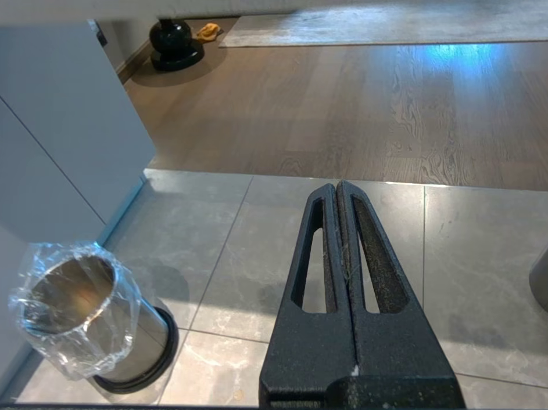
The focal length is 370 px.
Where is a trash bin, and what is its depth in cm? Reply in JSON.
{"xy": [89, 322], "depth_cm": 67.1}
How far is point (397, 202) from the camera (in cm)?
111.9
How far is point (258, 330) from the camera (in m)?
0.906
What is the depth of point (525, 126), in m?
1.274
